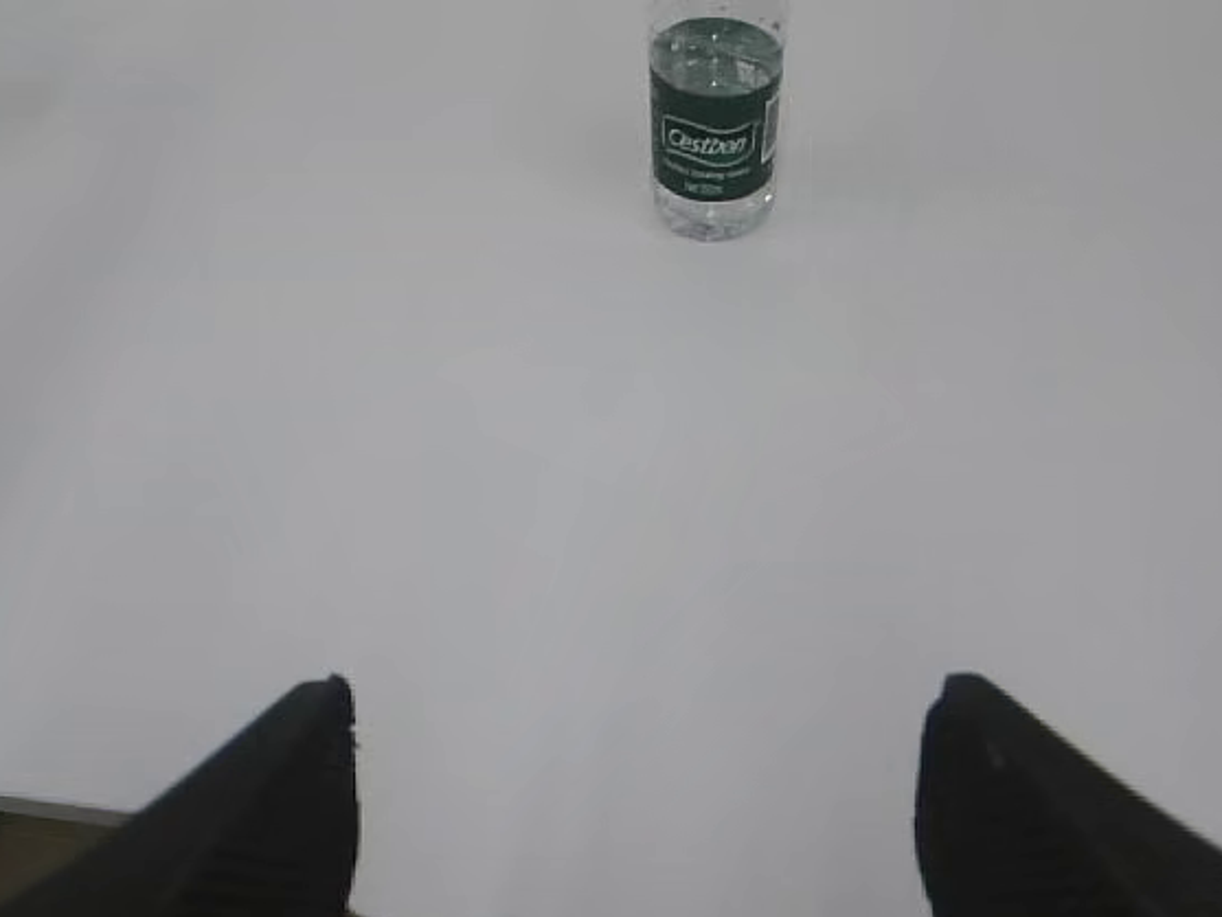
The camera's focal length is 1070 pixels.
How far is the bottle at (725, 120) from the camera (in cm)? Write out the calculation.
True size ≈ 5.6 cm
Edges: (650, 120), (777, 120)
Apparent size = 777 - 650 = 127 px
Depth = focal length * true size / apparent size = 1070 * 5.6 / 127 = 47.2 cm
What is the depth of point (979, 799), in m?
0.101
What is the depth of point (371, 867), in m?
0.336
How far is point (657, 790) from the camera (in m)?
0.349
